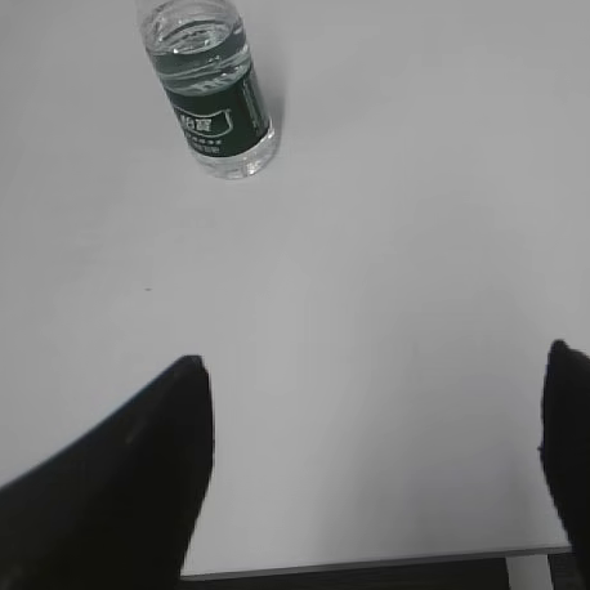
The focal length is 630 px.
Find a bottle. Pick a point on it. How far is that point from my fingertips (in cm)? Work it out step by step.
Where the fingertips would meet: at (376, 390), depth ≈ 12.1 cm
Bottle: at (192, 32), depth ≈ 35.7 cm
Forward = object depth − fingertip depth = 35.7 − 12.1 = 23.6 cm
Right of the fingertips ≈ -10.6 cm
Down from the fingertips ≈ -15.2 cm
Total distance = √(forward² + right² + down²) = √(23.6² + (-10.6)² + (-15.2)²) = 30.0 cm
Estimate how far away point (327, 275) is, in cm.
39.2
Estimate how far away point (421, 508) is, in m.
0.310
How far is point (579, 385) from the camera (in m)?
0.102
